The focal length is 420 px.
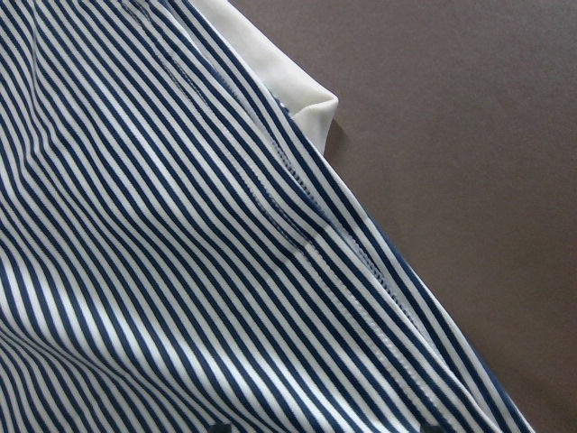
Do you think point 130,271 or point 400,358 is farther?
point 130,271

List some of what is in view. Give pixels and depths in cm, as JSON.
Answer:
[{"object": "striped cloth", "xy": [180, 253], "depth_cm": 20.4}]

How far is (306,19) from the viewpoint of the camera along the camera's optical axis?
0.23 metres

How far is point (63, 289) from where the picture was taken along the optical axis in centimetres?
20.7

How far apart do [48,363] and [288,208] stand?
5.46 inches

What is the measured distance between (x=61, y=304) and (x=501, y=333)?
0.20m

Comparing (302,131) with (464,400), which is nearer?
(464,400)

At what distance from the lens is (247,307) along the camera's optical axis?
19.5 centimetres

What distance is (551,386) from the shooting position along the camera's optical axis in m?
0.17

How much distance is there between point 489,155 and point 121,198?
18.0 cm

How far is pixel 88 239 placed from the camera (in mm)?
214

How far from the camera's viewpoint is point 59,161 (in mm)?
223

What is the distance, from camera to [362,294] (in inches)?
7.20

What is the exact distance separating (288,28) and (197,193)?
0.341ft

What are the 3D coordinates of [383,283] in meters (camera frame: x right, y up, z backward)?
(0.042, -0.031, -0.187)

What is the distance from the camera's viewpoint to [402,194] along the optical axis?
0.645 ft

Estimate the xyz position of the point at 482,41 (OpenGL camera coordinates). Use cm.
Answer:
(9.6, 8.6, -20.6)

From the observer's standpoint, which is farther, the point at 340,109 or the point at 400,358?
the point at 340,109
